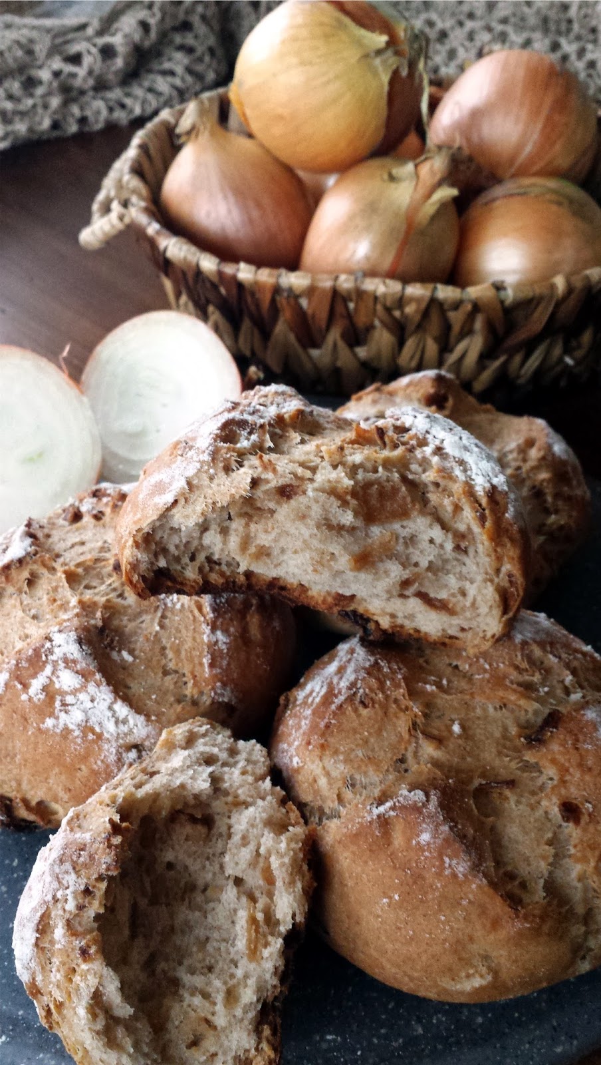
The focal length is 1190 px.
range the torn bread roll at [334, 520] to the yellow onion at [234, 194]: 189 mm.
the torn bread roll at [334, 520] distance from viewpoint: 330 mm.
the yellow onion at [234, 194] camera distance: 465 mm.
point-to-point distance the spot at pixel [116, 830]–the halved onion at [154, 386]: 199 mm.
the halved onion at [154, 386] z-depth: 460 mm.
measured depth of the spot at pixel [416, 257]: 444 mm.
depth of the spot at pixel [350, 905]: 323 mm.
